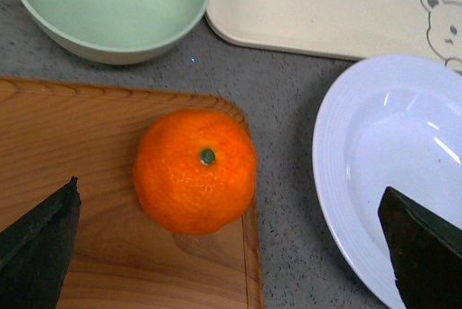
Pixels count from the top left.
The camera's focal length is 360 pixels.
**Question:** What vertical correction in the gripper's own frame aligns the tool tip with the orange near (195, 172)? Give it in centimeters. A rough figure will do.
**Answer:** 4 cm down.

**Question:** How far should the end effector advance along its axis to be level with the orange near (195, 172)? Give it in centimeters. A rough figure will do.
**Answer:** Approximately 7 cm.

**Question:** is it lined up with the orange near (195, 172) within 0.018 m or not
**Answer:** No.

